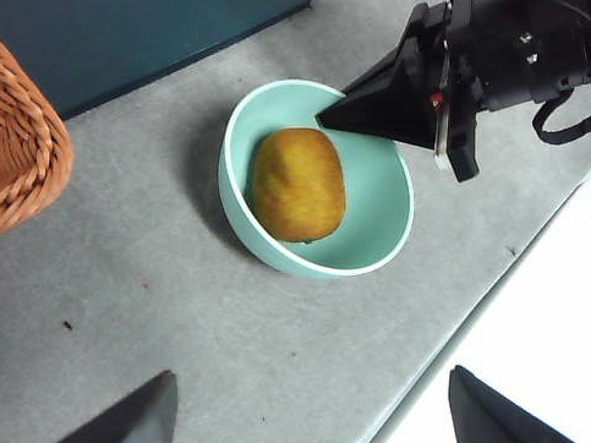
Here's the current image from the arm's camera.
1. How far into the scene is the point at (135, 86), counting from the camera? Roughly is fine.
35 centimeters
2. How far into the scene is the point at (321, 238), counting from the camera? Roughly is fine.
34 centimeters
3. How far into the scene is the mint-teal bowl at (386, 218), counting from the camera? Roughly is fine.
33 centimeters
4. How far into the scene is the brownish-orange fruit at (299, 186), counting from the camera? Roughly is fine.
32 centimeters
